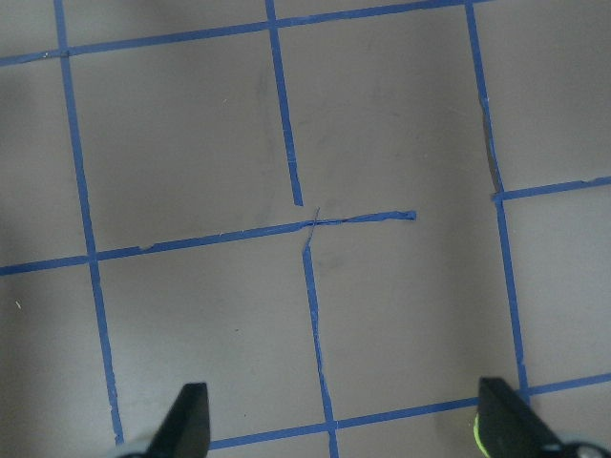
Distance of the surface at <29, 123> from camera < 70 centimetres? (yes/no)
yes
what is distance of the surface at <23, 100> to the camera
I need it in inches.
about 19.9 inches
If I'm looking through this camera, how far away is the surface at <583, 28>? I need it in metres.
about 0.536 metres
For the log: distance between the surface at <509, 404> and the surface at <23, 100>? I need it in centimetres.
about 57.5 centimetres
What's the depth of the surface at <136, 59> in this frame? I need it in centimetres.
about 51.2 centimetres
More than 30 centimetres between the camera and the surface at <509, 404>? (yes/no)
no
